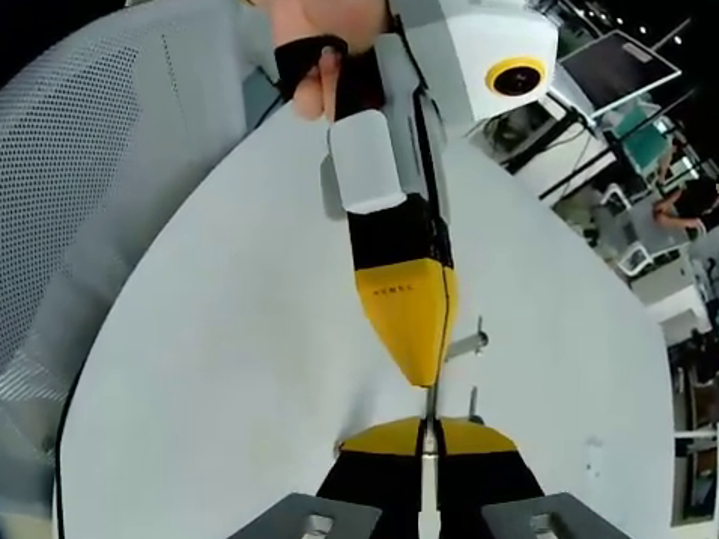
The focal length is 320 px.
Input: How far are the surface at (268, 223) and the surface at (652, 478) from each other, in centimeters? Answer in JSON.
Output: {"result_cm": 87.3}
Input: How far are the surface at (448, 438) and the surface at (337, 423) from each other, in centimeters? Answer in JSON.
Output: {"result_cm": 16.1}
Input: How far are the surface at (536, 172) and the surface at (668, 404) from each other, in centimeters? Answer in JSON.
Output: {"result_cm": 175.6}
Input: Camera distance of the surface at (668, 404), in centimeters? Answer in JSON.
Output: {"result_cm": 51.1}
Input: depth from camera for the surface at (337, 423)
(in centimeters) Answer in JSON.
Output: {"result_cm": 22.7}
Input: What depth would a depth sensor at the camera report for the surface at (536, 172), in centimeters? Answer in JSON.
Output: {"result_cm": 186.1}
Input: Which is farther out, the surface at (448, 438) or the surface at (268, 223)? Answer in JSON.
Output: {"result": "surface at (268, 223)"}
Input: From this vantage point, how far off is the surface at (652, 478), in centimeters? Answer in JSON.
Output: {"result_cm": 35.3}
